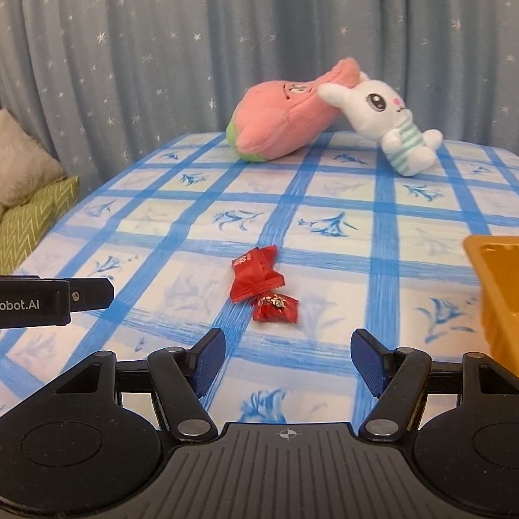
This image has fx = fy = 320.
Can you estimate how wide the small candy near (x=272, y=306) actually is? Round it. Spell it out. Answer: Two centimetres
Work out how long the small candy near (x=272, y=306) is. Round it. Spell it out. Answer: Three centimetres
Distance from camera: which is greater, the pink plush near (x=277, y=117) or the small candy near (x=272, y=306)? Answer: The pink plush
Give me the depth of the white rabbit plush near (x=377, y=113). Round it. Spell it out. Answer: Thirty-eight centimetres
